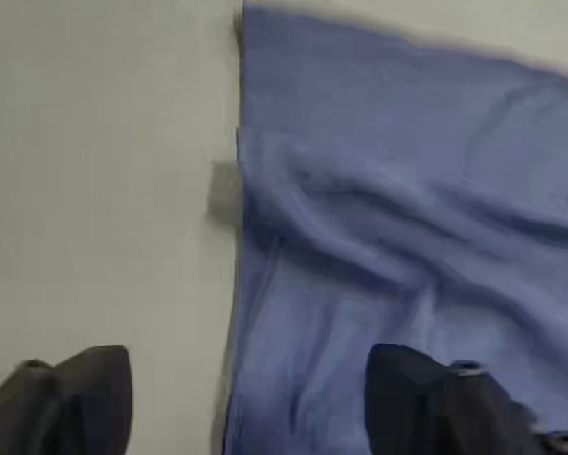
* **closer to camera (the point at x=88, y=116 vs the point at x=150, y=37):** the point at x=88, y=116
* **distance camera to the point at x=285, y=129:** 9.2 inches
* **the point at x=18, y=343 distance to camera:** 5.7 inches
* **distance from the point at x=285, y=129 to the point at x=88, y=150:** 4.6 inches
